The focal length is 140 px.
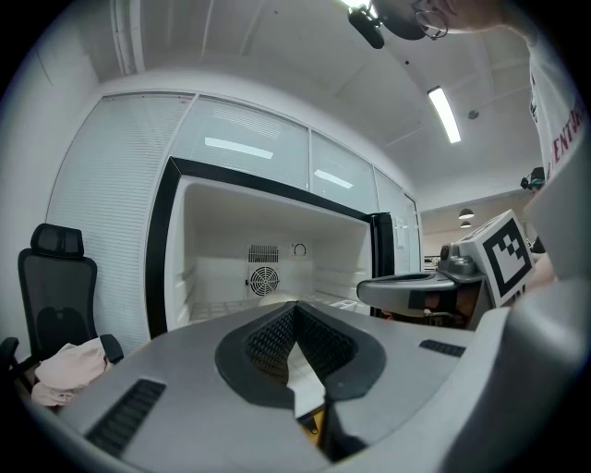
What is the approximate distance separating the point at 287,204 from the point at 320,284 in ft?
0.999

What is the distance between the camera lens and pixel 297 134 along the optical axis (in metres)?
1.129

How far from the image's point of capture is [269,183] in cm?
17.6

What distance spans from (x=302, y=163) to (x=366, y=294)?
3.856 feet

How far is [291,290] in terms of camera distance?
0.396 metres

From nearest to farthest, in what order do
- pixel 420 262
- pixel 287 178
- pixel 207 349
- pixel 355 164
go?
pixel 207 349, pixel 287 178, pixel 355 164, pixel 420 262

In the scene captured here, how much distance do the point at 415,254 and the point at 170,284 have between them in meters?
3.361

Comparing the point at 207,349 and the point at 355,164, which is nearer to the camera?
the point at 207,349

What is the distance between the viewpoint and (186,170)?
122 millimetres

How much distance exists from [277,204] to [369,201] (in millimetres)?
1642

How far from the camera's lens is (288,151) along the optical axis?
3.454ft

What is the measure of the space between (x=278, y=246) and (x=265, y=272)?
0.279 feet

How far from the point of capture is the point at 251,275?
0.335m

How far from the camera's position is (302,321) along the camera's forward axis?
93 millimetres

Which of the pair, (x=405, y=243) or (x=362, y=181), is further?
(x=405, y=243)

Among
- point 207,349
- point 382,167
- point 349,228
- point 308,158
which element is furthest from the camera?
point 382,167

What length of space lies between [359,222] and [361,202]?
1.315 meters

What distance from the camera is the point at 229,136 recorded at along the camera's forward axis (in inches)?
32.48

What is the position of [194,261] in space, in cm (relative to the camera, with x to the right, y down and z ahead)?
(-19.9, 5.4, 23.8)

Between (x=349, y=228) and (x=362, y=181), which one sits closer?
(x=349, y=228)

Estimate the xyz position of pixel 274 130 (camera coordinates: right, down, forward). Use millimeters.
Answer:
(-172, -887, 1019)

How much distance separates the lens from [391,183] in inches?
78.47

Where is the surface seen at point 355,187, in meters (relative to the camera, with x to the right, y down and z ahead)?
(0.669, -0.514, 1.415)
